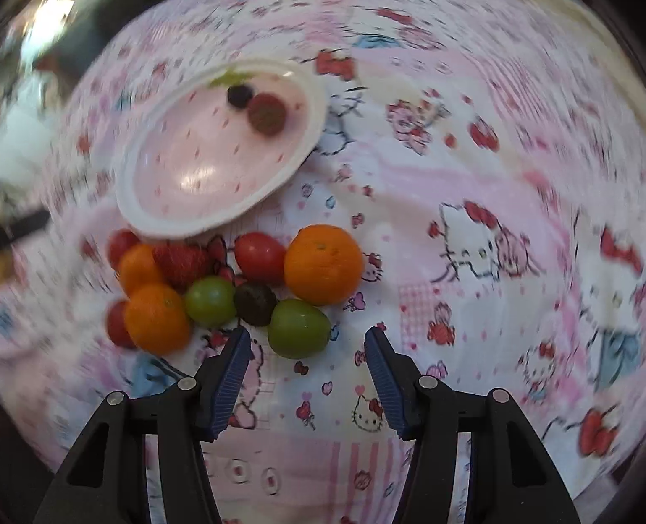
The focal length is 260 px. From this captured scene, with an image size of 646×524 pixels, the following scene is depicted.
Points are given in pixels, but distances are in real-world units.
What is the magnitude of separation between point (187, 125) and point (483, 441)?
1.012ft

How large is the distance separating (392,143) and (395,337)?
133 mm

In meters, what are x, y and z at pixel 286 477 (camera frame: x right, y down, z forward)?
(-0.018, 0.119, 0.105)

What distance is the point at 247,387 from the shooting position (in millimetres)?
133

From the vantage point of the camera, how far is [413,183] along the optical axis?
0.153 meters

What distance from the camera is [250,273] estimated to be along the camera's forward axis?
0.483ft

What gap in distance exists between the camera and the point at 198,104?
0.211m

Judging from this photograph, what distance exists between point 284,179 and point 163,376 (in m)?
0.150

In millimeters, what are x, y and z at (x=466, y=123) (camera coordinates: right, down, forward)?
(114, -109, 159)

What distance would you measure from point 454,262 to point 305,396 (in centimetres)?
11.0

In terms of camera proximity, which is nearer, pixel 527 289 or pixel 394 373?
pixel 394 373

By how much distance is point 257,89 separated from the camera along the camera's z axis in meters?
0.203

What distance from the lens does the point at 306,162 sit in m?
0.173

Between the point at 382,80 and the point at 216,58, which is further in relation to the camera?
the point at 216,58

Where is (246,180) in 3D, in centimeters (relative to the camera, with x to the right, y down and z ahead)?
(-5.8, -6.3, 18.6)

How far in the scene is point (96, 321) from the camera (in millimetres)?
158

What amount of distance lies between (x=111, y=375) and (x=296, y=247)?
167 millimetres

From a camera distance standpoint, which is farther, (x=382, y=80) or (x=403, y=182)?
(x=382, y=80)

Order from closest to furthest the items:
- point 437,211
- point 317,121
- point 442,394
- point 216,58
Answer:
point 442,394 < point 437,211 < point 317,121 < point 216,58

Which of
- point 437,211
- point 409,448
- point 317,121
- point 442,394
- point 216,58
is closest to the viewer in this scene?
point 442,394

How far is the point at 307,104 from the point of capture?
0.181 m

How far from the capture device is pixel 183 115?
0.210 metres

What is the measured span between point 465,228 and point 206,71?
11.14 inches
